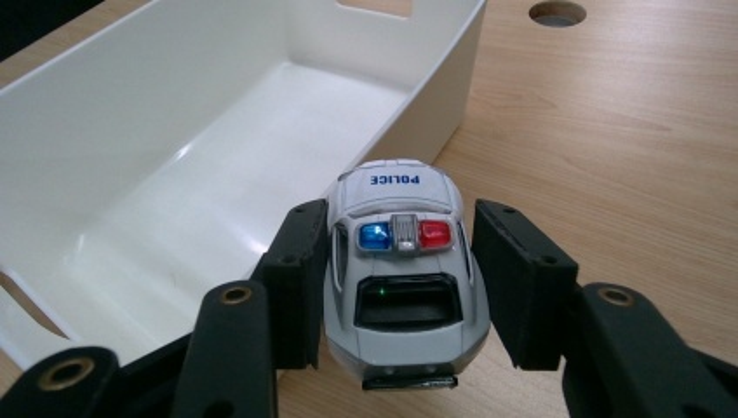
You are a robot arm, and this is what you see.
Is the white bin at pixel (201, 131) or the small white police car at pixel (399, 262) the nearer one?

The small white police car sits closer.

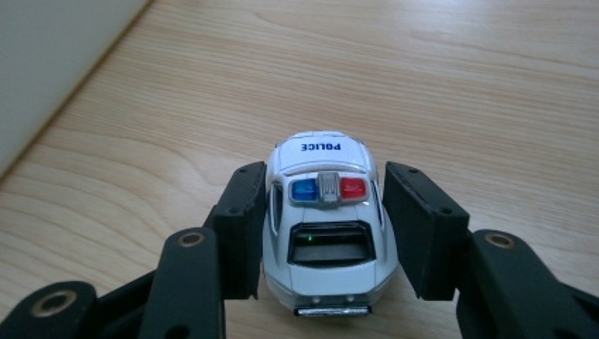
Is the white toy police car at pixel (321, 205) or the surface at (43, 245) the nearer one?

The white toy police car at pixel (321, 205) sits closer.

